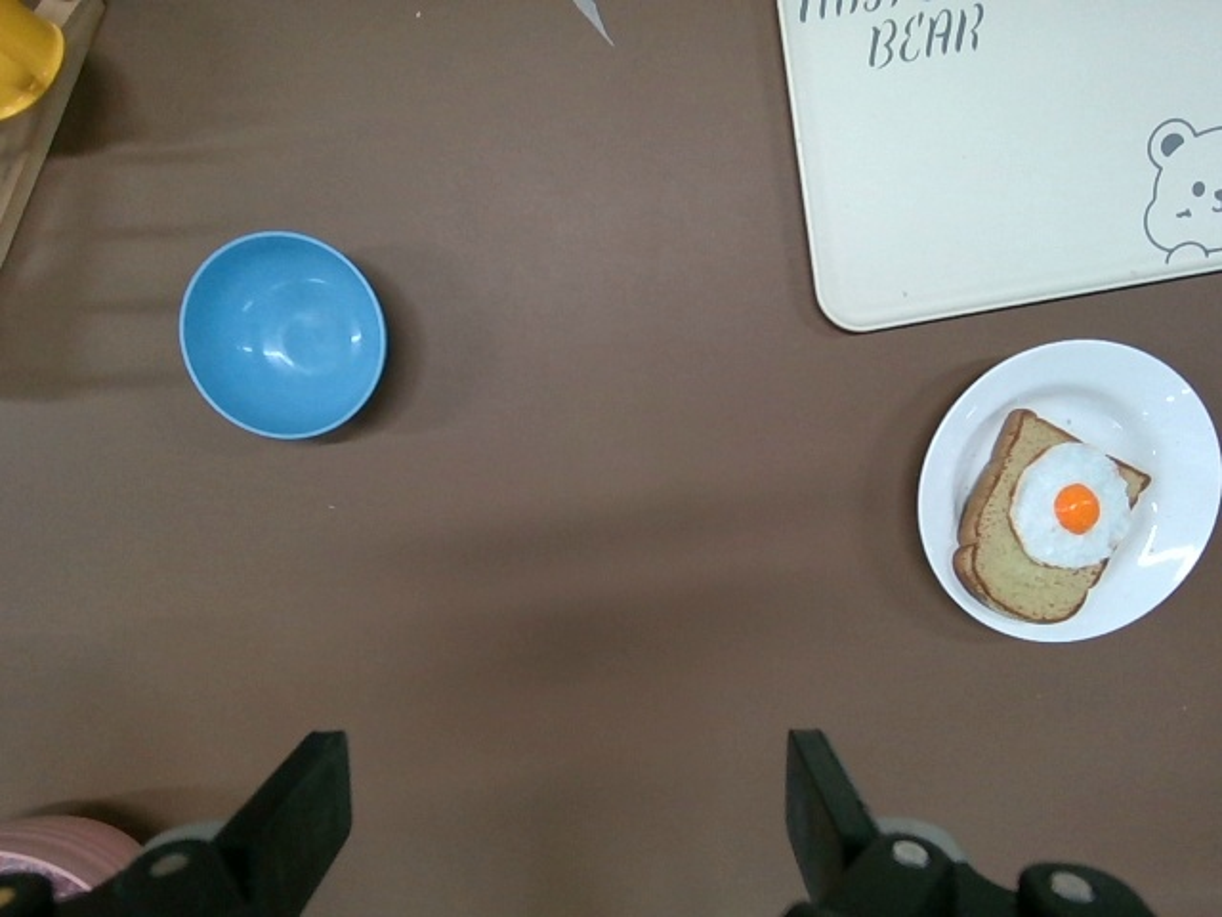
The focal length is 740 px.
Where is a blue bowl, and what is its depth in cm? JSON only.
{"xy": [285, 337], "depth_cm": 52.7}
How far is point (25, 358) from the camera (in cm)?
53.3
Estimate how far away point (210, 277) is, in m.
0.483
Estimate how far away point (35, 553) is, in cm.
55.3
